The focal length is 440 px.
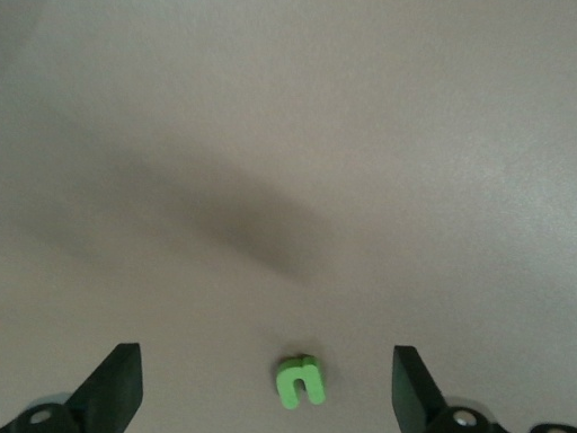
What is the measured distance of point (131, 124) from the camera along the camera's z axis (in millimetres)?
206

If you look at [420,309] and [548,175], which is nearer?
[548,175]

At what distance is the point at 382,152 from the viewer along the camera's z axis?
203mm

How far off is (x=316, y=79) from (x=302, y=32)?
0.070ft

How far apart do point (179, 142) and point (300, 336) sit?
11.6 cm

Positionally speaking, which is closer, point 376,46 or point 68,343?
point 376,46

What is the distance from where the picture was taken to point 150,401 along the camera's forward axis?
0.24 meters

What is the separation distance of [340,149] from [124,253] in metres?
0.12

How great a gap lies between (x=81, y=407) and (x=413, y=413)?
0.09m

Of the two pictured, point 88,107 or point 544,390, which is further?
point 544,390

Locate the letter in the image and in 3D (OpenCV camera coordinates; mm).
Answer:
[298,376], at (5, 82, 227)

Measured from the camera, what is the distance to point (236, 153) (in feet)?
0.68

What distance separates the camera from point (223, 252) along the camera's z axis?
22.0 centimetres

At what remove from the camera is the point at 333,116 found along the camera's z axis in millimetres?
200

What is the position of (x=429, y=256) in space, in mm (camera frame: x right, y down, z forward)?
(70, 20, 215)

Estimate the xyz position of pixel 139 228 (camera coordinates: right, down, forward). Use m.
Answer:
(-0.074, 0.006, 0.219)

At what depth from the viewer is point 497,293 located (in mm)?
218

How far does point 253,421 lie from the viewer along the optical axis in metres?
0.24
